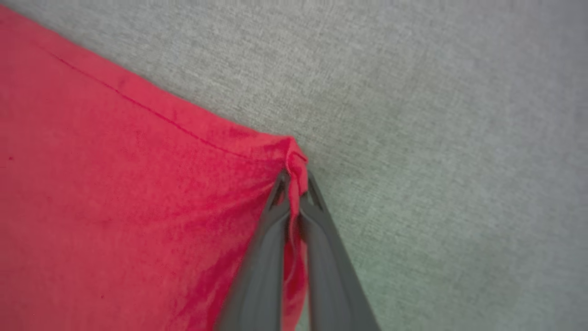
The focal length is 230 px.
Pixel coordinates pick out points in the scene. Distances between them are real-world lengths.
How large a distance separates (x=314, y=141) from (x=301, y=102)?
0.059 feet

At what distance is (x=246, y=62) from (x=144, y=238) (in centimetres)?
8.6

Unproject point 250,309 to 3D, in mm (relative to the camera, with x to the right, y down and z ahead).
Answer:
(-10, 35, 52)

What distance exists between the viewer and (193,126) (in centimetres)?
9.2

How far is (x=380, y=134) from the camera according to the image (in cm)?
10.0

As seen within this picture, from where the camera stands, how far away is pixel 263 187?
0.310ft

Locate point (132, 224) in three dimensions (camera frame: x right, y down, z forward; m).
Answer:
(-0.067, 0.026, 0.092)

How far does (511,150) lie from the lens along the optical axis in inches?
4.10

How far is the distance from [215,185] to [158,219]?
0.028 meters

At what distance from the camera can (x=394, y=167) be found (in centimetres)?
10.0

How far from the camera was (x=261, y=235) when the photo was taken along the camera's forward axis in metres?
0.069

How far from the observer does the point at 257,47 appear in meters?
0.096

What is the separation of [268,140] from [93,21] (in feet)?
0.300

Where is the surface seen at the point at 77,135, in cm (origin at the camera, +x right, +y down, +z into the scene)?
(-8.9, -1.0, 9.0)

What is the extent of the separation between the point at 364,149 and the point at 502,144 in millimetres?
69

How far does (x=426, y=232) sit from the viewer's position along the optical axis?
4.01 inches

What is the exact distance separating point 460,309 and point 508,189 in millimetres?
63

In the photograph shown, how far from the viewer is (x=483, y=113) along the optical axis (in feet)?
0.338
